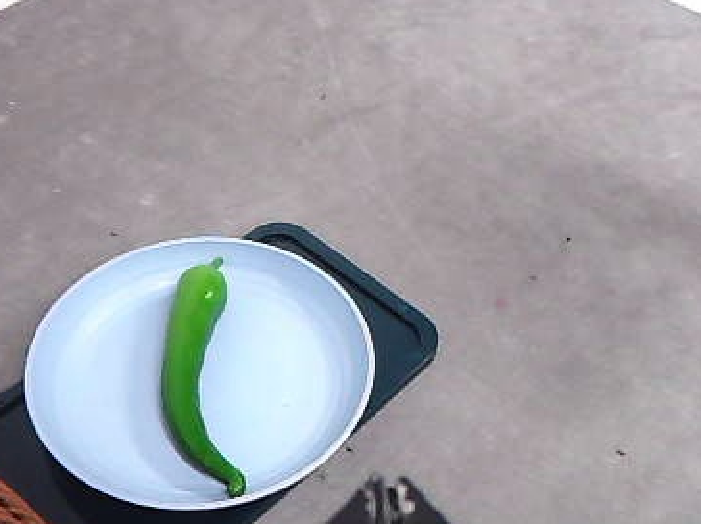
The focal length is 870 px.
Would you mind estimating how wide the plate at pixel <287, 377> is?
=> Just about 199 mm.
